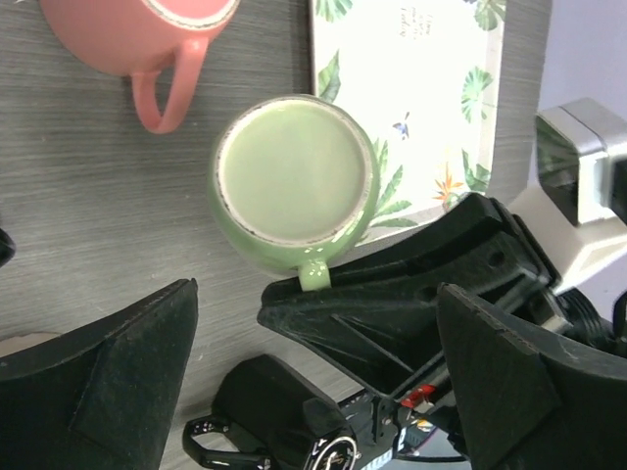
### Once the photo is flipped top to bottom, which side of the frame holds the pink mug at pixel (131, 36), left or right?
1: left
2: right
1: left

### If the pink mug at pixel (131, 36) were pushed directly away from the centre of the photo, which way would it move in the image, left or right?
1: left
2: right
1: left

